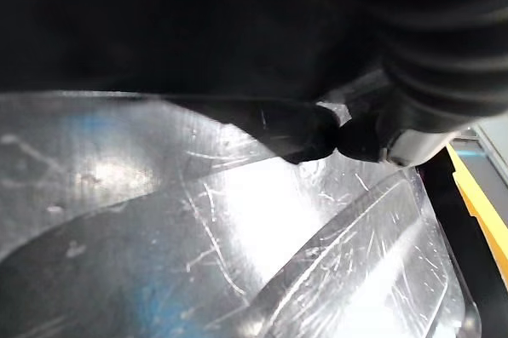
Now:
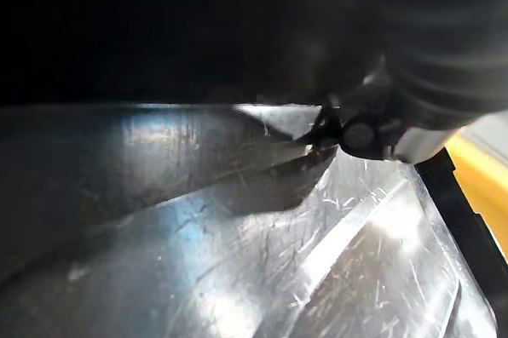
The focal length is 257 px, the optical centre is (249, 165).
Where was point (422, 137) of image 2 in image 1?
on the gripper
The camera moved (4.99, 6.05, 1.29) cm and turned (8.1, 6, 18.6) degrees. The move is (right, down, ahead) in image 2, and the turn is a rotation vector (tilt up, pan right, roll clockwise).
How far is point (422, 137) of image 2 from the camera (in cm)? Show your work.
Same point in image 1: it moves with the camera, so can't triangulate
Depth ≈ 7.0 cm
